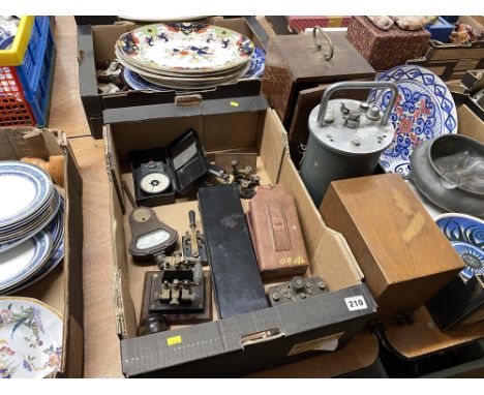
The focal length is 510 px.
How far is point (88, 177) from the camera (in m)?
1.03
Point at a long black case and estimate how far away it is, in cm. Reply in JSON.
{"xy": [231, 252], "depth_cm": 90.9}
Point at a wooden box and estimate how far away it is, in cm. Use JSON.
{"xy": [391, 240], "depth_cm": 77.1}
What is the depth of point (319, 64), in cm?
95.1
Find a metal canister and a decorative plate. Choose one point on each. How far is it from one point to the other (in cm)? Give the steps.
Metal canister: at (345, 138), depth ≈ 85.6 cm
Decorative plate: at (185, 48), depth ≈ 120.8 cm
Gap in the image plane ≈ 39.9 cm
Depth gap = 120.8 − 85.6 = 35.2 cm
Straight-line distance = √(gap in the image plane² + depth gap²) = √(39.9² + 35.2²) = 53.2 cm
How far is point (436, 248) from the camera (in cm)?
76.5
